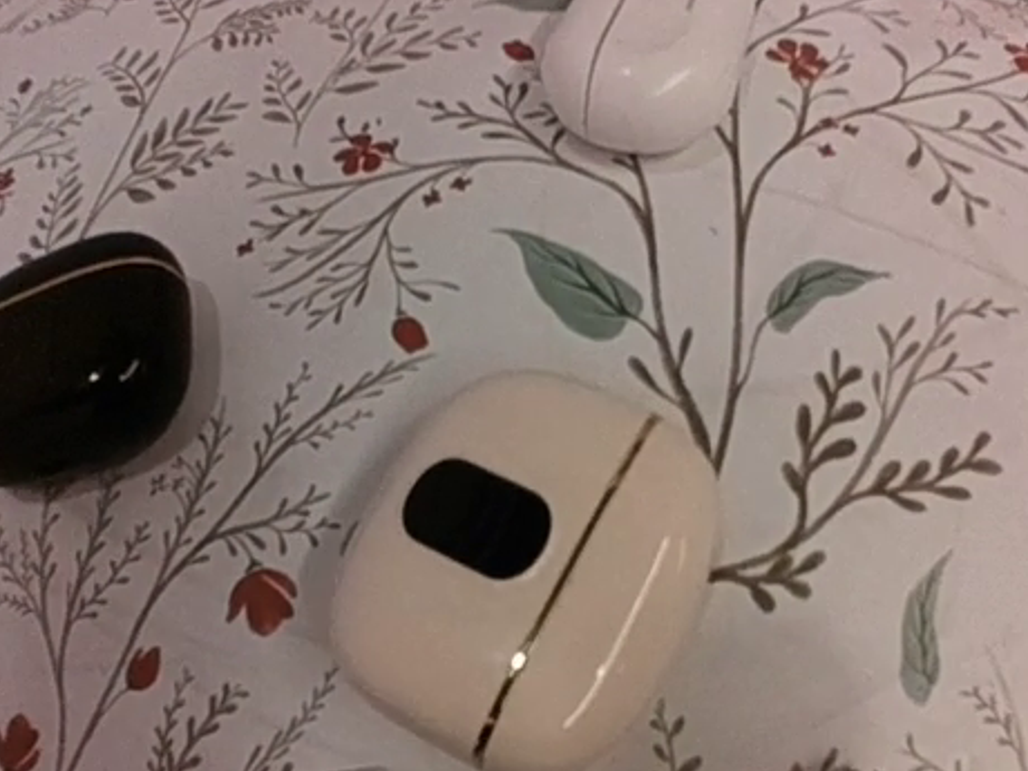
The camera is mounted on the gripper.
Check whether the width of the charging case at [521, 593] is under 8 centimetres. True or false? True.
